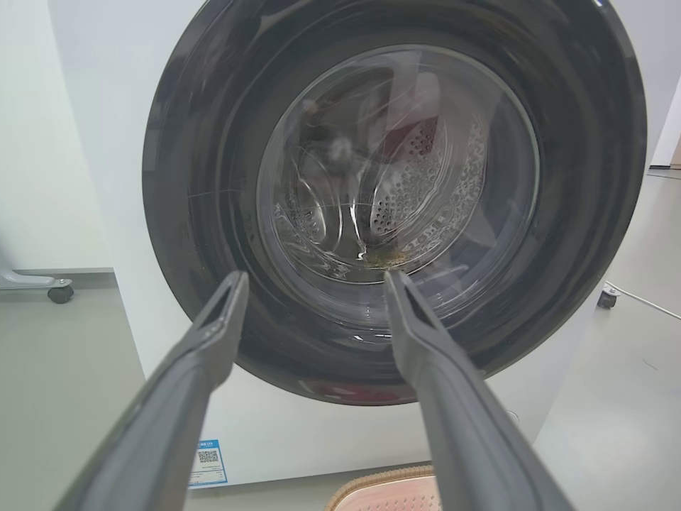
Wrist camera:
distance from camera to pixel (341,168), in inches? 14.7in
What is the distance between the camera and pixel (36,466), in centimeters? 52.5cm
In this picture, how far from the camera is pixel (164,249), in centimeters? 30.4cm
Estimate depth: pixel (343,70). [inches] 11.7in
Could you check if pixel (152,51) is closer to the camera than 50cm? yes
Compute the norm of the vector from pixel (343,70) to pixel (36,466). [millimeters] 783mm
